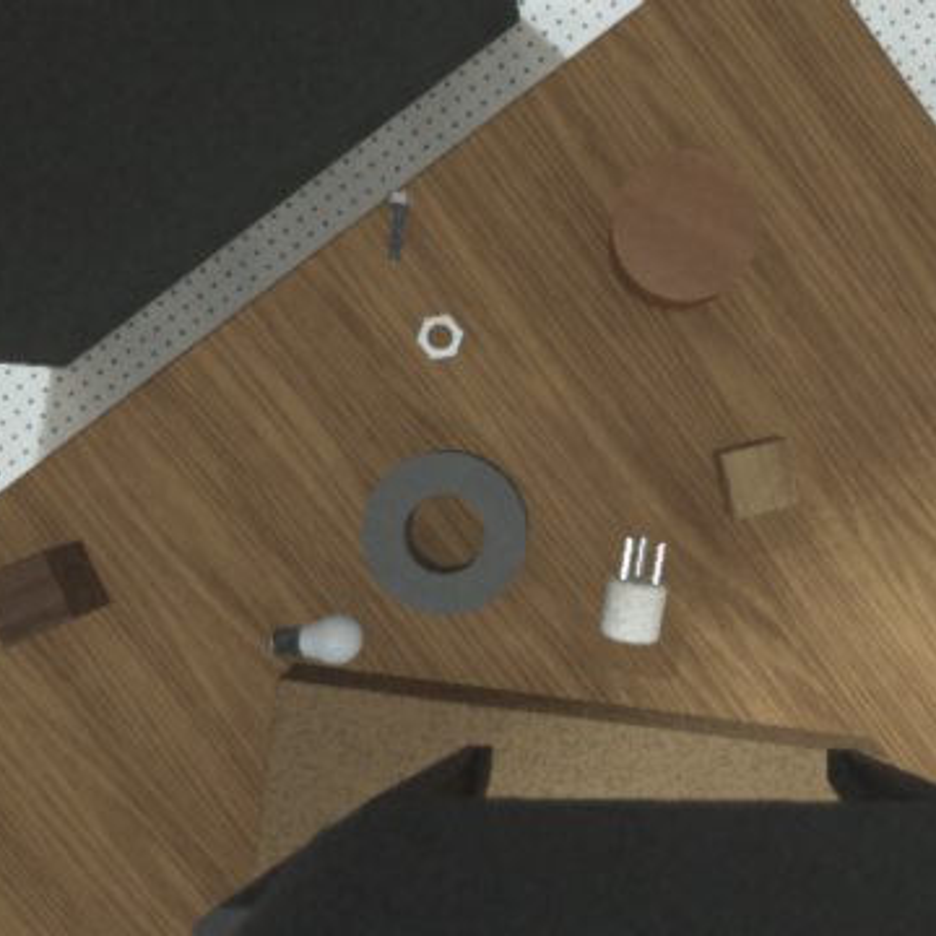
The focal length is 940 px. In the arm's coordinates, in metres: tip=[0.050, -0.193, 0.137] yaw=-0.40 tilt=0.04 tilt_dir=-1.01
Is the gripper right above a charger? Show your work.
Charger: at (635, 599)
Spot straight below the gripper: (610, 554)
Error right in the picture ≈ 0.009 m
Error up in the picture ≈ -0.013 m
Picture right, in the arm's axes = (cos(yaw), sin(yaw)) = (cos(-0.40), sin(-0.40)) = (0.921, -0.389)
Picture up, in the arm's axes = (-sin(yaw), cos(yaw)) = (0.389, 0.921)
Move = error right * picture right + error up * picture up = 0.009 * (0.921, -0.389) + (-0.013) * (0.389, 0.921) = (0.003, -0.015) m
Goal = tip + move = (0.050, -0.193) + (0.003, -0.015) = (0.053, -0.208) m
Distance to move = sqrt(0.003^2 + (-0.015)^2) = 0.015 m
Lined up (within 0.02 m)? 0.015 < 0.02, so yes
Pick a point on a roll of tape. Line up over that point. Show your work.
Roll of tape: at (404, 552)
Spot straight below the gripper: (610, 554)
Error right in the picture ≈ -0.082 m
Error up in the picture ≈ 0.003 m
Picture right, in the arm's axes = (cos(yaw), sin(yaw)) = (cos(-0.40), sin(-0.40)) = (0.921, -0.389)
Picture up, in the arm's axes = (-sin(yaw), cos(yaw)) = (0.389, 0.921)
Move = error right * picture right + error up * picture up = -0.082 * (0.921, -0.389) + 0.003 * (0.389, 0.921) = (-0.074, 0.035) m
Goal = tip + move = (0.050, -0.193) + (-0.074, 0.035) = (-0.024, -0.158) m
Distance to move = sqrt((-0.074)^2 + 0.035^2) = 0.082 m
Lined up already (within 0.02 m)? 0.082 >= 0.02, so no
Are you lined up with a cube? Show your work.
Cube: at (757, 477)
Spot straight below the gripper: (610, 554)
Error right in the picture ≈ 0.056 m
Error up in the picture ≈ 0.035 m
Picture right, in the arm's axes = (cos(yaw), sin(yaw)) = (cos(-0.40), sin(-0.40)) = (0.921, -0.389)
Picture up, in the arm's axes = (-sin(yaw), cos(yaw)) = (0.389, 0.921)
Move = error right * picture right + error up * picture up = 0.056 * (0.921, -0.389) + 0.035 * (0.389, 0.921) = (0.065, 0.010) m
Goal = tip + move = (0.050, -0.193) + (0.065, 0.010) = (0.115, -0.183) m
Distance to move = sqrt(0.065^2 + 0.010^2) = 0.066 m
Lined up (within 0.02 m)? 0.066 >= 0.02, so no
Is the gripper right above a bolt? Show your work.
Bolt: at (399, 222)
Spot straight below the gripper: (610, 554)
Error right in the picture ≈ -0.085 m
Error up in the picture ≈ 0.134 m
Picture right, in the arm's axes = (cos(yaw), sin(yaw)) = (cos(-0.40), sin(-0.40)) = (0.921, -0.389)
Picture up, in the arm's axes = (-sin(yaw), cos(yaw)) = (0.389, 0.921)
Move = error right * picture right + error up * picture up = -0.085 * (0.921, -0.389) + 0.134 * (0.389, 0.921) = (-0.026, 0.156) m
Goal = tip + move = (0.050, -0.193) + (-0.026, 0.156) = (0.024, -0.037) m
Distance to move = sqrt((-0.026)^2 + 0.156^2) = 0.158 m
Lined up (within 0.02 m)? 0.158 >= 0.02, so no
